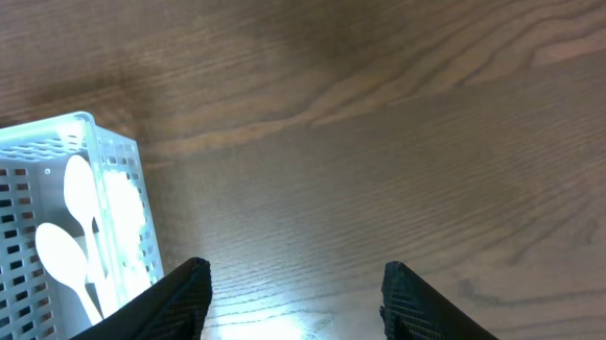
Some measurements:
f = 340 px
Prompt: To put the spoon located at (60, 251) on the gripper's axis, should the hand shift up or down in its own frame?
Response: Down.

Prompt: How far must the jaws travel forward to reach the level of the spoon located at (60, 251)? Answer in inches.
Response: 6.7 in.

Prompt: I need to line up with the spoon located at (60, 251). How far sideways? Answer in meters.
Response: 0.213 m to the left.

